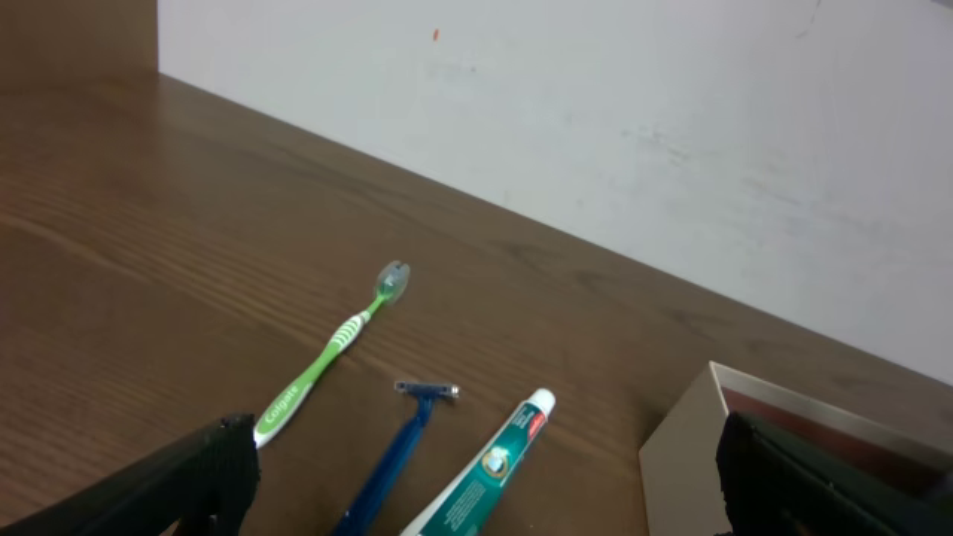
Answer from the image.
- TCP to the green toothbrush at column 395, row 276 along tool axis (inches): 11.1
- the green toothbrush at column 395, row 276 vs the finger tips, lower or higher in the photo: higher
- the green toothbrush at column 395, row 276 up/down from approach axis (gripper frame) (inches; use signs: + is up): -4.2
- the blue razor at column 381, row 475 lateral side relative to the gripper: left
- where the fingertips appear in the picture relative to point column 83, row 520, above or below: above
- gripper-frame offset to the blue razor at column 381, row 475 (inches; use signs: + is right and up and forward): -2.1, -5.7, +4.5
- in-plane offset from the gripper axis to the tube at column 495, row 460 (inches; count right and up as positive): +0.4, -5.9
